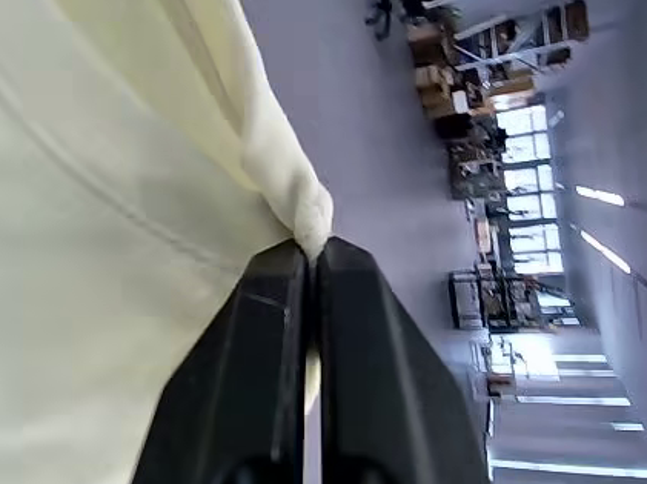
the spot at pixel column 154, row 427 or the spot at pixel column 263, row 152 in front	spot at pixel column 154, row 427
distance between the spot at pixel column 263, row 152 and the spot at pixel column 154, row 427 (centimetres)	4.9
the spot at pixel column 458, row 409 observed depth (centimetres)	6.0
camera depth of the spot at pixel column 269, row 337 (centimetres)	6.4
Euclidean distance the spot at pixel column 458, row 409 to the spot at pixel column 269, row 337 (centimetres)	2.6
